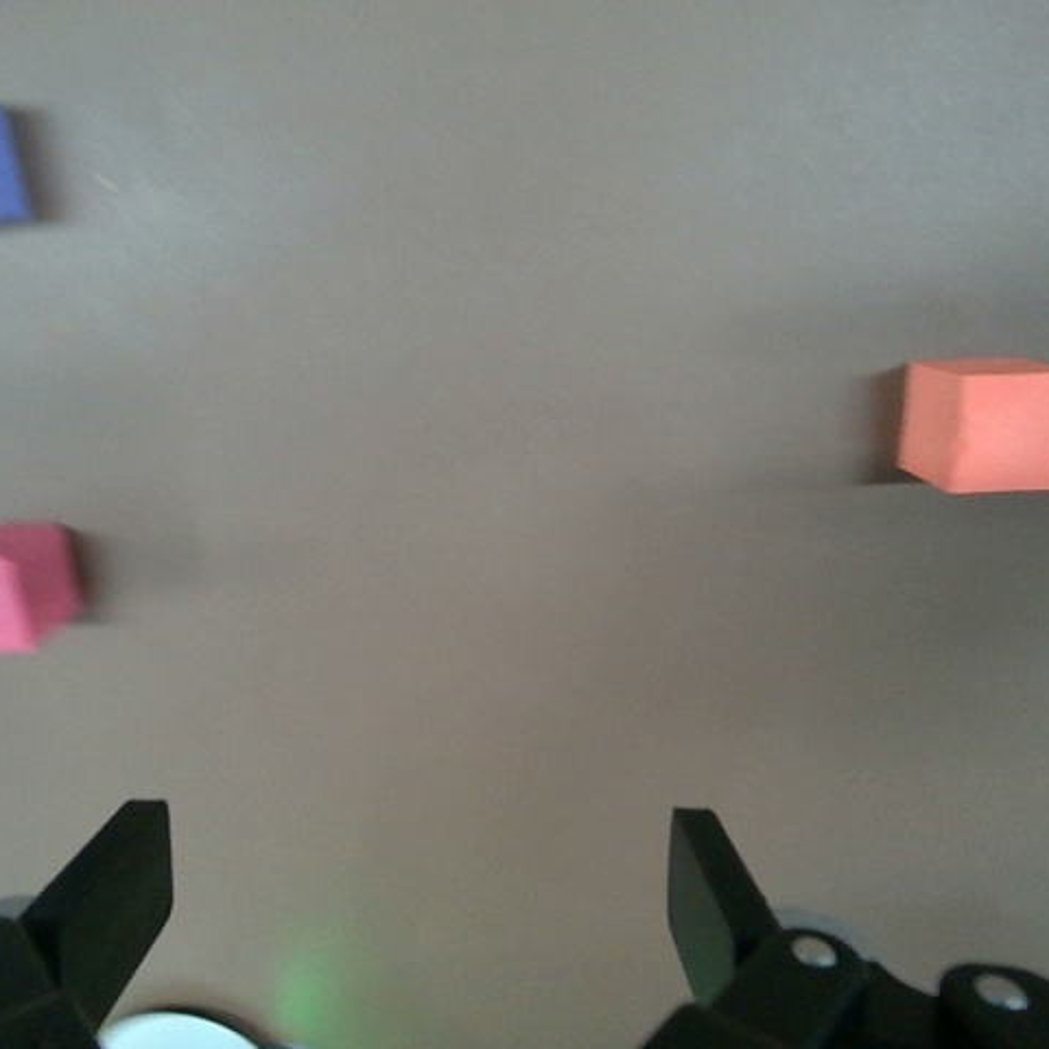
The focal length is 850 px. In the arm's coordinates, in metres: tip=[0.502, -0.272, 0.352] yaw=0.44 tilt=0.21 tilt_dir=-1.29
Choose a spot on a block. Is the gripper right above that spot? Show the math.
Block: pixel (984, 427)
Spot straight below the gripper: (475, 466)
Gap right in the picture ~ 0.262 m
Gap up in the picture ~ 0.031 m
Picture right, in the arm's axes = (cos(yaw), sin(yaw)) = (cos(0.44), sin(0.44)) = (0.905, 0.426)
Picture up, in the arm's axes = (-sin(yaw), cos(yaw)) = (-0.426, 0.905)
Move = gap right * picture right + gap up * picture up = 0.262 * (0.905, 0.426) + 0.031 * (-0.426, 0.905) = (0.224, 0.140) m
Goal = tip + move = (0.502, -0.272) + (0.224, 0.140) = (0.726, -0.132) m
Distance to move = sqrt(0.224**2 + 0.140**2) = 0.264 m
Lined up (within 0.02 m)? 0.264 >= 0.02, so no
